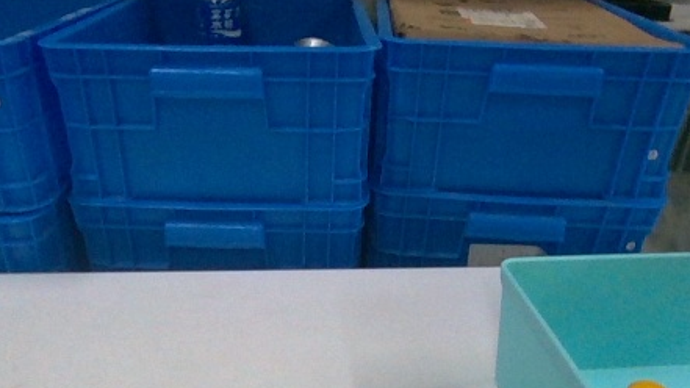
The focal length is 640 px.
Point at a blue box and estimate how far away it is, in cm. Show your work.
Location: (179, 119)
Edges: (60, 91), (370, 98)
Apparent size = sqrt((370 - 60)^2 + (98 - 91)^2) = 310 px
Real size: about 29.1 cm
Depth = focal length * real size / apparent size = 640 * 29.1 / 310 = 60.1 cm
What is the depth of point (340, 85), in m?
0.593
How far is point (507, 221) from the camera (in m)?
0.683
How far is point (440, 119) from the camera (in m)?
0.646
